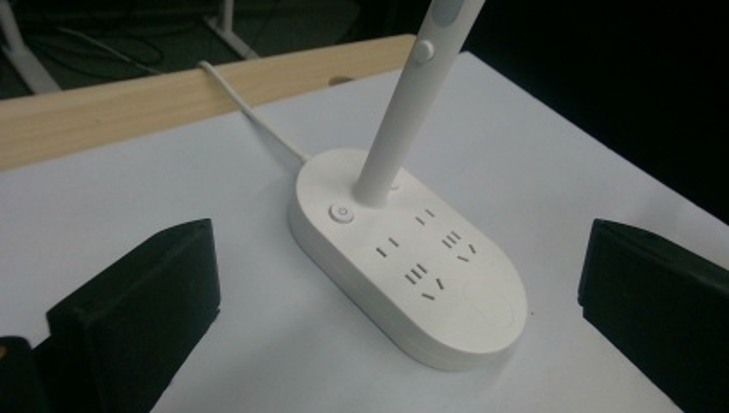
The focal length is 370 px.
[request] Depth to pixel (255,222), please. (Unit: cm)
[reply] Looks like 25.5 cm.
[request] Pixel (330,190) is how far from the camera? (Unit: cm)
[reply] Maybe 25.4 cm.
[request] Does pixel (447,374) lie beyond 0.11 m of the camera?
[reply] yep
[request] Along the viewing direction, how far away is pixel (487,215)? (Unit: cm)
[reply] It's roughly 33.4 cm from the lens.
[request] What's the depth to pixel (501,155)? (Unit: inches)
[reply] About 16.1 in from the camera.
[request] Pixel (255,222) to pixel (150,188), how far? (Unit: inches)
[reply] About 2.9 in.
